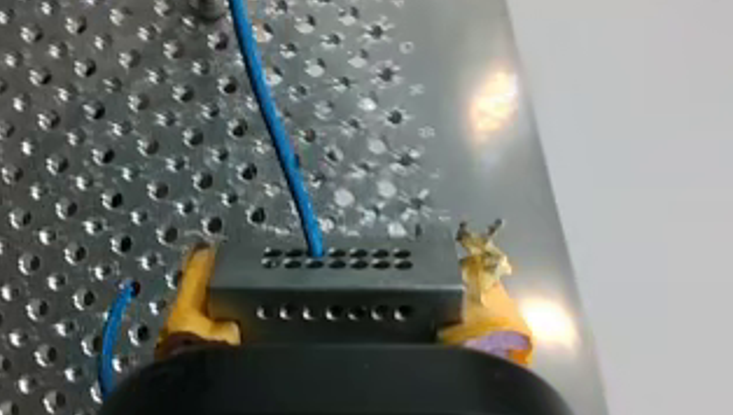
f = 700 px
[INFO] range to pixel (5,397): 11.4 inches
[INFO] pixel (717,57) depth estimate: 13.3 inches
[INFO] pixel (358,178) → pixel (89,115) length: 4.9 inches
